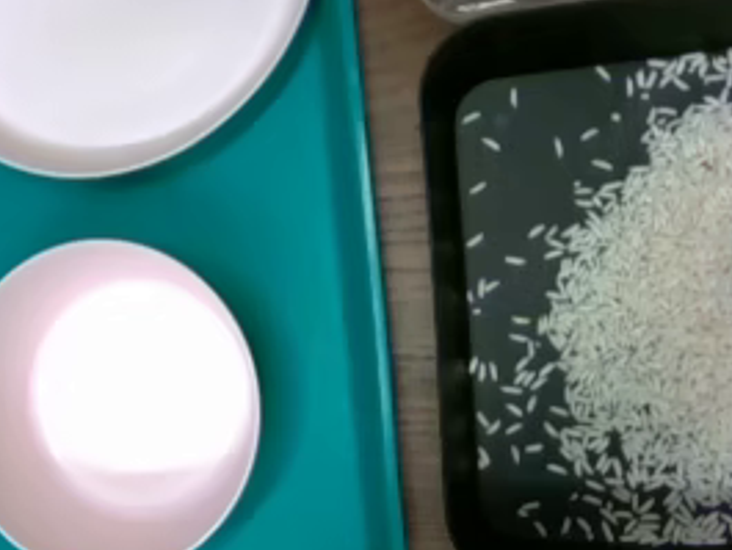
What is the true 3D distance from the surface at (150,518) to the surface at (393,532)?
approx. 3.5 in
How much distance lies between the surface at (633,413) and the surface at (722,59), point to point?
approx. 4.9 in
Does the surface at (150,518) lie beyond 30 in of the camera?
no
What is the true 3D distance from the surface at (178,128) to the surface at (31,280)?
approx. 3.3 in
